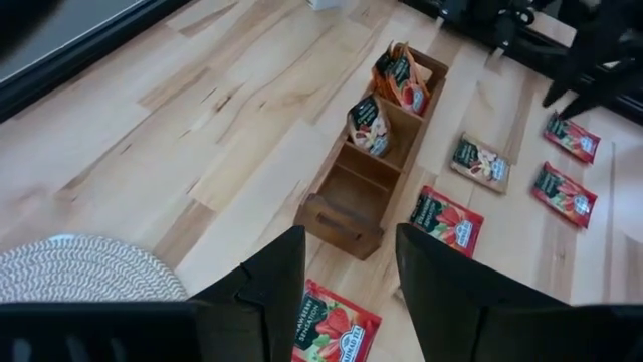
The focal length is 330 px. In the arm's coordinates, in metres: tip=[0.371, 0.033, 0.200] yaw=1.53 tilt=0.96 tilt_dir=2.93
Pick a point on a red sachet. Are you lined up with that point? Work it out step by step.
Red sachet: at (337, 327)
Spot straight below the gripper: (281, 337)
Gap right in the picture ~ 0.047 m
Gap up in the picture ~ 0.009 m
Picture right, in the arm's axes = (cos(yaw), sin(yaw)) = (cos(1.53), sin(1.53)) = (0.041, 0.999)
Picture up, in the arm's axes = (-sin(yaw), cos(yaw)) = (-0.999, 0.041)
Move = gap right * picture right + gap up * picture up = 0.047 * (0.041, 0.999) + 0.009 * (-0.999, 0.041) = (-0.007, 0.047) m
Target = tip + move = (0.371, 0.033) + (-0.007, 0.047) = (0.364, 0.080) m
Length of the move = sqrt((-0.007)**2 + 0.047**2) = 0.048 m
Lined up (within 0.02 m)? 0.048 >= 0.02, so no
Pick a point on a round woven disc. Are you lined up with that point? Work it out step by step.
Round woven disc: at (81, 266)
Spot straight below the gripper: (281, 337)
Gap right in the picture ~ -0.165 m
Gap up in the picture ~ 0.045 m
Picture right, in the arm's axes = (cos(yaw), sin(yaw)) = (cos(1.53), sin(1.53)) = (0.041, 0.999)
Picture up, in the arm's axes = (-sin(yaw), cos(yaw)) = (-0.999, 0.041)
Move = gap right * picture right + gap up * picture up = -0.165 * (0.041, 0.999) + 0.045 * (-0.999, 0.041) = (-0.052, -0.163) m
Target = tip + move = (0.371, 0.033) + (-0.052, -0.163) = (0.319, -0.130) m
Length of the move = sqrt((-0.052)**2 + (-0.163)**2) = 0.171 m
Lined up (within 0.02 m)? 0.171 >= 0.02, so no
